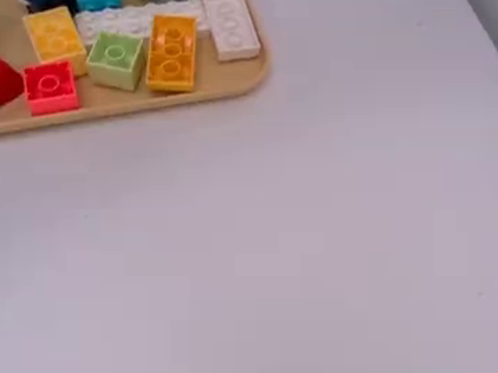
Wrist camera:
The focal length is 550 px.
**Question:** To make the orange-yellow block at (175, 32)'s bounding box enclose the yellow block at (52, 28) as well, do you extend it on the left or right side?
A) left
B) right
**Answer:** A

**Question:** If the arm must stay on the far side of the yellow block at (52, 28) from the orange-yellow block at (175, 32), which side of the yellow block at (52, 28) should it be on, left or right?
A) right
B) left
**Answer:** B

